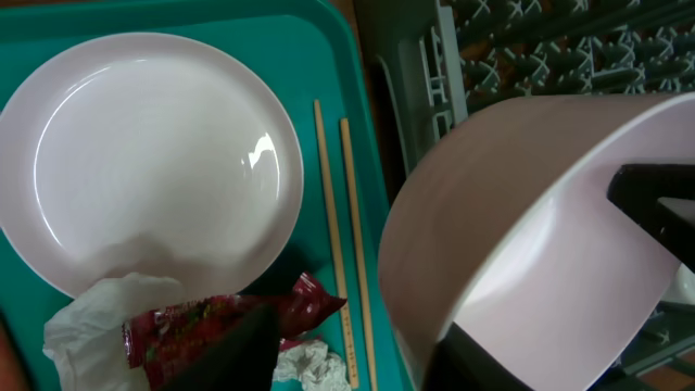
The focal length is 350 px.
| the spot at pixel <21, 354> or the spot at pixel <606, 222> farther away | the spot at pixel <21, 354> |
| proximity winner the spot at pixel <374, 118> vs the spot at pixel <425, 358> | the spot at pixel <425, 358> |
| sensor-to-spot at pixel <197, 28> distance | 0.249 metres |
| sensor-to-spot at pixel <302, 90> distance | 0.272 metres |
